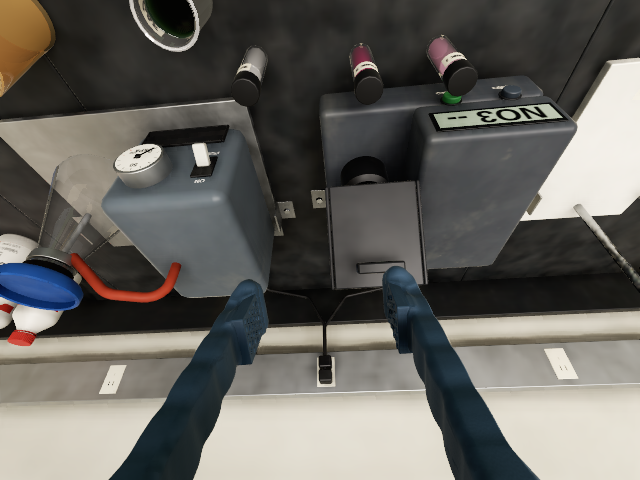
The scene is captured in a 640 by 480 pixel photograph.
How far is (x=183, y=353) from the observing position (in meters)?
0.680

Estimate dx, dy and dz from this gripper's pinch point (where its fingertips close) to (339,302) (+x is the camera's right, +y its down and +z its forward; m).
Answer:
(0.042, 0.108, 0.501)

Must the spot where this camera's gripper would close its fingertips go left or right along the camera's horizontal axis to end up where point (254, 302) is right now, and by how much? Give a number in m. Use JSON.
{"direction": "left", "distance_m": 0.037}

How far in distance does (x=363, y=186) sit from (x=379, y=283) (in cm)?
9.7

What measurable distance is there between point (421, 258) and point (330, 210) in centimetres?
10.0

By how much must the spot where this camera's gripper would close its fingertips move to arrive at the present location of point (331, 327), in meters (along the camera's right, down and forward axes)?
(0.025, 0.169, 0.514)

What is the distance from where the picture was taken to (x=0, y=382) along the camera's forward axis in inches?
25.23

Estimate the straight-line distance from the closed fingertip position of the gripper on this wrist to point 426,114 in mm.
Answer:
231

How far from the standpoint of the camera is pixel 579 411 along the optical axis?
0.543 meters

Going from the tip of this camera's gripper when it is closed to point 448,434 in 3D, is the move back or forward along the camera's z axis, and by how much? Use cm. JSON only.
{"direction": "back", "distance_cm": 9.0}

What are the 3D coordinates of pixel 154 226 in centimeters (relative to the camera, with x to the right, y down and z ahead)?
(-18.3, -1.5, 32.7)

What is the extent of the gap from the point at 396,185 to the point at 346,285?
0.110 m

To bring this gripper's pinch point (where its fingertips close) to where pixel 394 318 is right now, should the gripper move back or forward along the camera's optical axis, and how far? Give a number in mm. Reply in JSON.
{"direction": "back", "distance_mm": 29}

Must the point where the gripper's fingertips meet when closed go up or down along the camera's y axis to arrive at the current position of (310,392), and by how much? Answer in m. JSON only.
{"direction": "down", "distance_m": 0.261}

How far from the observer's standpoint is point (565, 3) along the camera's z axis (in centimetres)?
29.7

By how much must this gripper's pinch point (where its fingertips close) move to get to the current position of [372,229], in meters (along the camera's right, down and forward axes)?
(0.049, -0.045, 0.117)

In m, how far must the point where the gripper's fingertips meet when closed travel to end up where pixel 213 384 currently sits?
0.078

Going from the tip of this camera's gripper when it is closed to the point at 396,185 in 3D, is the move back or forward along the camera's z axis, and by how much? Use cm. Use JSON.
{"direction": "forward", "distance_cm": 11.8}

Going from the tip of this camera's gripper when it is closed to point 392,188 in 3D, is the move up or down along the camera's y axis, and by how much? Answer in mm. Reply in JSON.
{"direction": "up", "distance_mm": 86}

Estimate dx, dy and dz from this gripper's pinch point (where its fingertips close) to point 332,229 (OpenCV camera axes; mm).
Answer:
(10, -45, 119)
